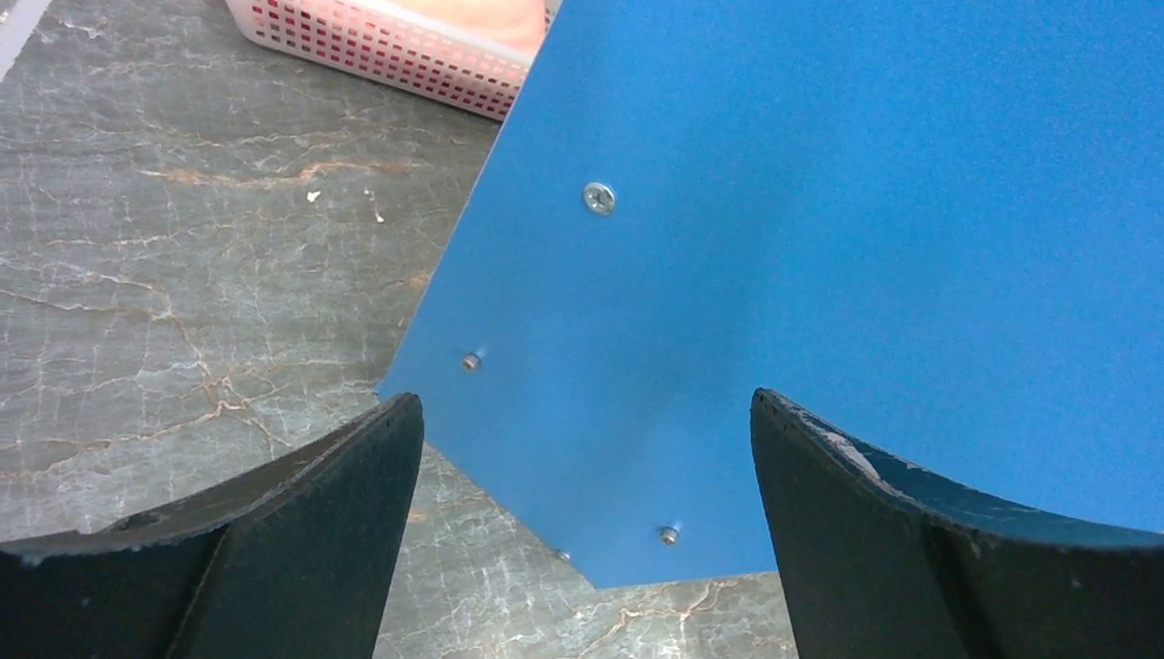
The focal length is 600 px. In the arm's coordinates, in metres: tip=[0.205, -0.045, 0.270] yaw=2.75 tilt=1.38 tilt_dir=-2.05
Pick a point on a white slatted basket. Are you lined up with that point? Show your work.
White slatted basket: at (374, 40)
Spot straight below the gripper: (404, 542)
Gap right in the picture ≈ -0.080 m
Gap up in the picture ≈ 0.341 m
Picture right, in the arm's axes = (cos(yaw), sin(yaw)) = (cos(2.75), sin(2.75)) = (-0.924, 0.382)
Picture up, in the arm's axes = (-sin(yaw), cos(yaw)) = (-0.382, -0.924)
Move = gap right × picture right + gap up × picture up = -0.080 × (-0.924, 0.382) + 0.341 × (-0.382, -0.924) = (-0.056, -0.346) m
Goal = tip + move = (0.205, -0.045) + (-0.056, -0.346) = (0.149, -0.391) m
Length of the move = √((-0.056)² + (-0.346)²) = 0.351 m
Lined up (within 0.02 m)? 0.351 ≥ 0.02, so no
